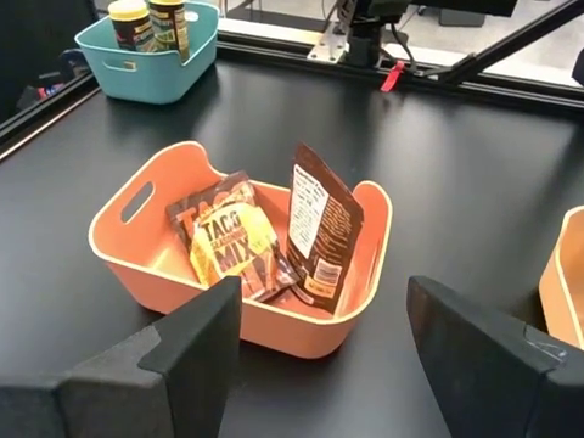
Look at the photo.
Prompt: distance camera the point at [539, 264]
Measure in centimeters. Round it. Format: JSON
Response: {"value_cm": 37}

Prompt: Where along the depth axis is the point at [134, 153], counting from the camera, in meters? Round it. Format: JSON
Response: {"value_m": 0.47}

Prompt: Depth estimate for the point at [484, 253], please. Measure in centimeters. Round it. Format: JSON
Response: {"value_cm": 38}

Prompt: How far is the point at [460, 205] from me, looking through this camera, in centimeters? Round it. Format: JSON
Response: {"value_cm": 43}

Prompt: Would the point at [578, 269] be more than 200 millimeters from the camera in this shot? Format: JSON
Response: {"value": true}

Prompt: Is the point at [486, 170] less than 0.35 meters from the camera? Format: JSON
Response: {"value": false}

